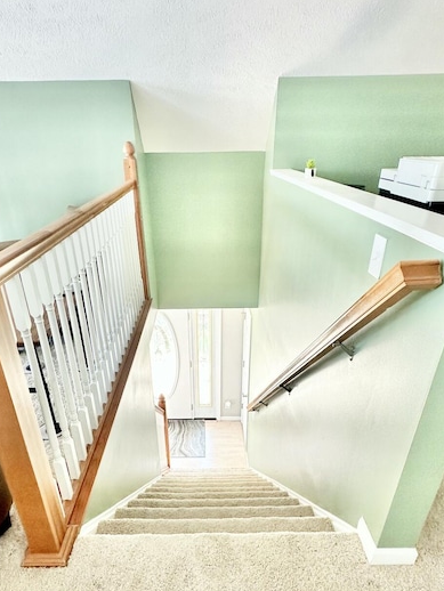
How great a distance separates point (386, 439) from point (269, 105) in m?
2.72

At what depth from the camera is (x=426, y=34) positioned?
2595 millimetres

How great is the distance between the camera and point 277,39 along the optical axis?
8.51ft

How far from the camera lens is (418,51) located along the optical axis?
2.74 m

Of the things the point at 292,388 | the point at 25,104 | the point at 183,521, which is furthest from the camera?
the point at 25,104

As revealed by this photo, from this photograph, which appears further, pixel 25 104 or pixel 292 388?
pixel 25 104

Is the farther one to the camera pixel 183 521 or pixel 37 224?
pixel 37 224

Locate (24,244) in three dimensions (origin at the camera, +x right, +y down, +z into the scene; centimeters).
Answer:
(-58, -14, 114)

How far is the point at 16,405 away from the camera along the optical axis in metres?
0.98

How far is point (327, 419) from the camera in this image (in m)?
1.85

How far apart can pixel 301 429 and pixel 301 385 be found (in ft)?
0.99

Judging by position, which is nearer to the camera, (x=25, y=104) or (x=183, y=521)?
(x=183, y=521)

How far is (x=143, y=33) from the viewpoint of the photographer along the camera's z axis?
8.32 feet

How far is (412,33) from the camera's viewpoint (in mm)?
2581

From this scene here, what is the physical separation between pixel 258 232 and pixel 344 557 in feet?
10.5

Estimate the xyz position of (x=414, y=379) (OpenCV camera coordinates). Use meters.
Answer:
(0.52, 0.24, 1.06)

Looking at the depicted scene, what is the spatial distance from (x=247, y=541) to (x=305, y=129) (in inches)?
111

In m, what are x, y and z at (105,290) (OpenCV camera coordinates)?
(-0.61, -0.01, 2.00)

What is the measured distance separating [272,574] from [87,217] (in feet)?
4.74

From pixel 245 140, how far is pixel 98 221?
2.12 m

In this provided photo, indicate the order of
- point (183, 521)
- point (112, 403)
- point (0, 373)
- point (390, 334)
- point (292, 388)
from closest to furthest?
point (0, 373) < point (390, 334) < point (183, 521) < point (112, 403) < point (292, 388)

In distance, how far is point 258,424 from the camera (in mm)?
4264

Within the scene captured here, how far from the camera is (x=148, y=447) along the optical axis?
3.22 metres
